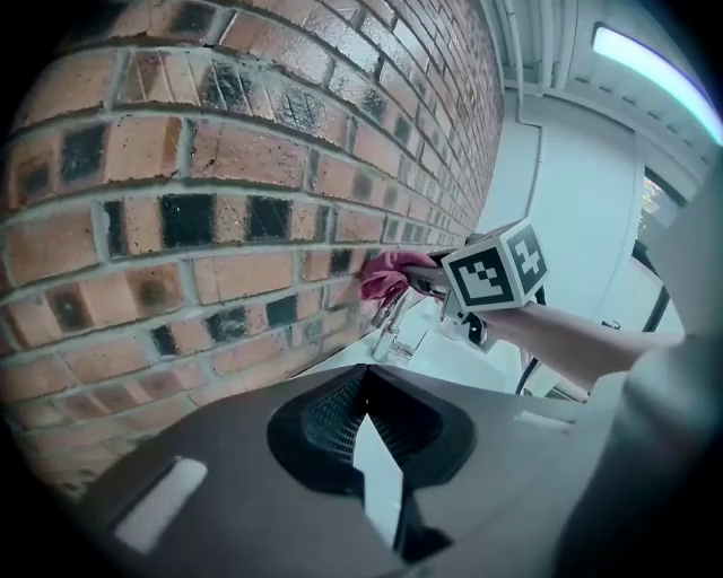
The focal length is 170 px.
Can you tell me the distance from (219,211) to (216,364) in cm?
18.2

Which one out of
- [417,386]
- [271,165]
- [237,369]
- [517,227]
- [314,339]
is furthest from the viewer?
[314,339]

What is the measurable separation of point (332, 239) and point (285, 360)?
0.704ft

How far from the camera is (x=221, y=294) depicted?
147 millimetres

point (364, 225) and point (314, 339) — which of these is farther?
point (314, 339)

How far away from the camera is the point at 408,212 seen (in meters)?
0.347

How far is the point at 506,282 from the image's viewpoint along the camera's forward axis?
115mm

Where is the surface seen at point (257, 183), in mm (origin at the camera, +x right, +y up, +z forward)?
(-98, 96, 129)

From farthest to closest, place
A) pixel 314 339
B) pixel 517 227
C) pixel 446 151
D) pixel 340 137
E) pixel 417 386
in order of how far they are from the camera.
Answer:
pixel 446 151, pixel 314 339, pixel 340 137, pixel 517 227, pixel 417 386

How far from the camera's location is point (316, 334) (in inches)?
11.72

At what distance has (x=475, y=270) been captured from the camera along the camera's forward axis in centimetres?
13.5

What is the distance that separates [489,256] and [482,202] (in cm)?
143.4

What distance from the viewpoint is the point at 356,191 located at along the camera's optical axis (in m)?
0.220

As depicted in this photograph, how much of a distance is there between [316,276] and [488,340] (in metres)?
0.252

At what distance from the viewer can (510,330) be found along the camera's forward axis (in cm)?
14.4

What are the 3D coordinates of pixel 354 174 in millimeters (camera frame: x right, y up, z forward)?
(-12, 151, 204)

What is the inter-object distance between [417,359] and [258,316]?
461 millimetres

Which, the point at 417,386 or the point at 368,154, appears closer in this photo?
the point at 417,386

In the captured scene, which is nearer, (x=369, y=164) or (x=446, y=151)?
(x=369, y=164)

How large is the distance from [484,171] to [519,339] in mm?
1137

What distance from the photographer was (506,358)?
0.544 meters

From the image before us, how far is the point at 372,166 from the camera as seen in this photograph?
8.58 inches

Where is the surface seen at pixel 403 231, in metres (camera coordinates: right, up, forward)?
(0.092, 0.124, 0.369)
